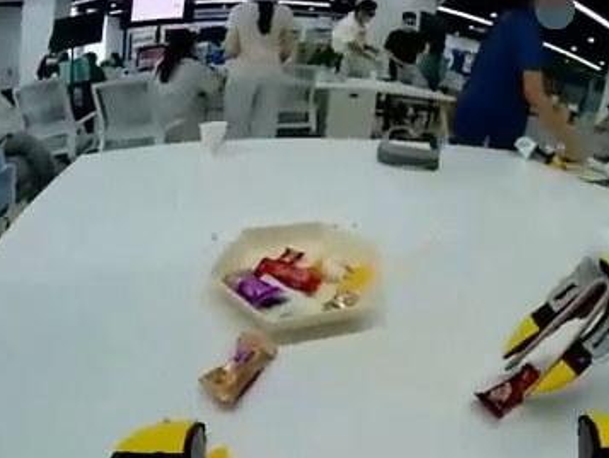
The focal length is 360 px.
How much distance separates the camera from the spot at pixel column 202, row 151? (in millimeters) 948 mm
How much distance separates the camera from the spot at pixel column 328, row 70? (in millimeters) 2928 mm
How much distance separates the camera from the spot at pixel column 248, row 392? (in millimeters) 306 mm
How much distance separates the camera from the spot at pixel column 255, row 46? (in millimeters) 2010 mm
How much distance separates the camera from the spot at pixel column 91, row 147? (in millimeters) 2089 mm
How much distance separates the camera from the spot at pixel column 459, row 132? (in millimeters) 1432 mm
